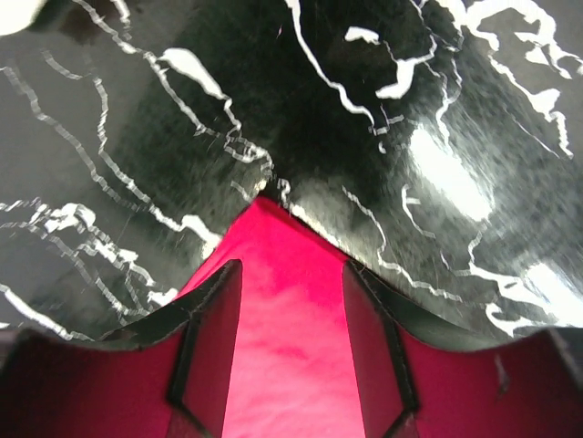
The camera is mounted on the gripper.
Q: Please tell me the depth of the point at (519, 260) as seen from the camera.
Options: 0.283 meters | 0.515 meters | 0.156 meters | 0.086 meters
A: 0.156 meters
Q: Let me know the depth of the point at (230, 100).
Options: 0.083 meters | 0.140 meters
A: 0.140 meters
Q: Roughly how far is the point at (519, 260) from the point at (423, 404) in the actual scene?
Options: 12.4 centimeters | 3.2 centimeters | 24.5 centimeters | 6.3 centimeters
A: 12.4 centimeters
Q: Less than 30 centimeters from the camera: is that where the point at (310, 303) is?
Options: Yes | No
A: Yes
